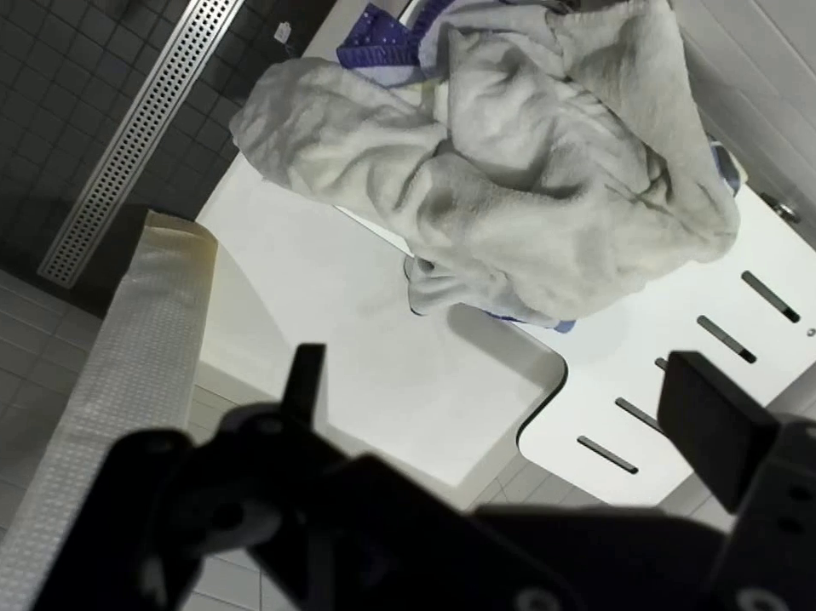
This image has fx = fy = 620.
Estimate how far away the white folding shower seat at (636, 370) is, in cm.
96.1
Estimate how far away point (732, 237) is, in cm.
70.8
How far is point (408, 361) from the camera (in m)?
1.503
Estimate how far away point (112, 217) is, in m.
1.260
